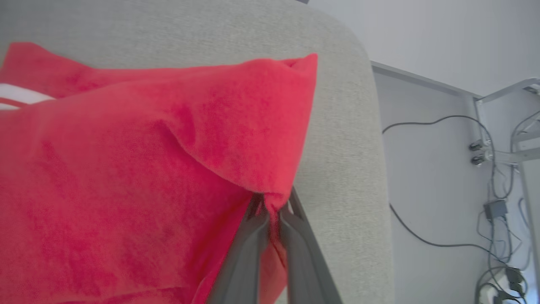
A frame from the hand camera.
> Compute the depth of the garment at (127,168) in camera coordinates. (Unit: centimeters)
It's about 14.6cm away.
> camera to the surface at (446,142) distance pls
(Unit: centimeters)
I'd say 79.2cm.
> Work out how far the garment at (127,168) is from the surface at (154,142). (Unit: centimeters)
Approximately 2.7cm.
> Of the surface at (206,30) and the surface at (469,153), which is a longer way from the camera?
Looks like the surface at (469,153).
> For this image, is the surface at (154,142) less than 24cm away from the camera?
Yes.
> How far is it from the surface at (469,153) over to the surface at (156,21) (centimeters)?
It's about 112.6cm.
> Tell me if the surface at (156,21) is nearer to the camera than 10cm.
No.
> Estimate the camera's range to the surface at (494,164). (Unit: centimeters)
Close to 83.3cm.
